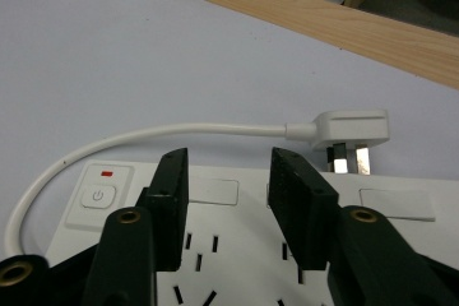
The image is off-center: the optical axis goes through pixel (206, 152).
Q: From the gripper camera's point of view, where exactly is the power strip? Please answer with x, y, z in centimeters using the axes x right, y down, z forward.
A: (1.4, 5.1, 12.1)
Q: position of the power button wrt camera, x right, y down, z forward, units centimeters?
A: (-5.7, 2.2, 14.8)
